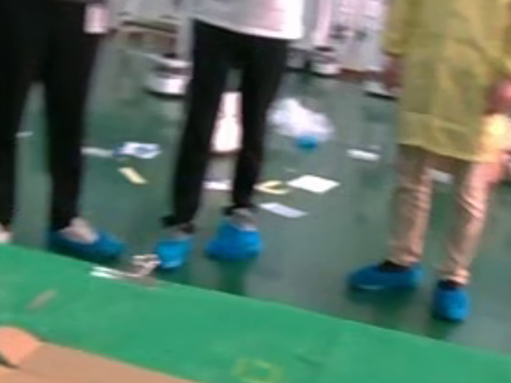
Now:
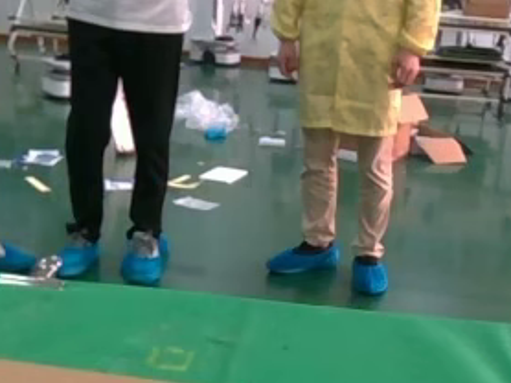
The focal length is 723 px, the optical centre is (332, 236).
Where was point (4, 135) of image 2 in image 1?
[105, 125]
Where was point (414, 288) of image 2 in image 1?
[491, 316]
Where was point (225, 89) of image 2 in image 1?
[320, 98]
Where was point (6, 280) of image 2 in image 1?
[102, 273]
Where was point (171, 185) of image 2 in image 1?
[260, 188]
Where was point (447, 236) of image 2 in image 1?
out of view
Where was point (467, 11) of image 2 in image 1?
out of view
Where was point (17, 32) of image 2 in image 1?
[128, 27]
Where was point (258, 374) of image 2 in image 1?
out of view
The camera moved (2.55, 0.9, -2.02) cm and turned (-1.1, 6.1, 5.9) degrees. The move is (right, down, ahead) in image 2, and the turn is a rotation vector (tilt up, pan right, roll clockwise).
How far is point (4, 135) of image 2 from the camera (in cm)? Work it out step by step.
Same point in image 1: (105, 125)
Lens distortion: small
Corrected for the turn = (105, 125) rotated by (1.1, -6.1, -5.9) degrees = (5, 135)
Parallax in x = 5 - 4 = 1 px, too small to triangulate
Depth by eye ≈ 413.1 cm
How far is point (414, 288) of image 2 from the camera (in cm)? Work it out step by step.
Same point in image 1: (491, 316)
Lens distortion: small
Corrected for the turn = (491, 316) rotated by (1.1, -6.1, -5.9) degrees = (418, 288)
Parallax in x = 418 - 414 = 4 px, too small to triangulate
Depth by eye ≈ 266.8 cm
